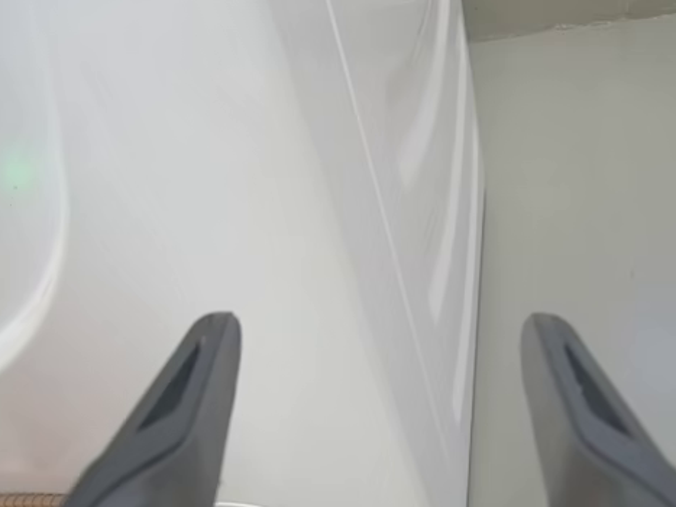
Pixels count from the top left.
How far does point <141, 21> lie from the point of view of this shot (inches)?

7.0

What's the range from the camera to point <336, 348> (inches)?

9.9

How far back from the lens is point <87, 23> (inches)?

7.1

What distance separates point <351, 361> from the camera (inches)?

10.0

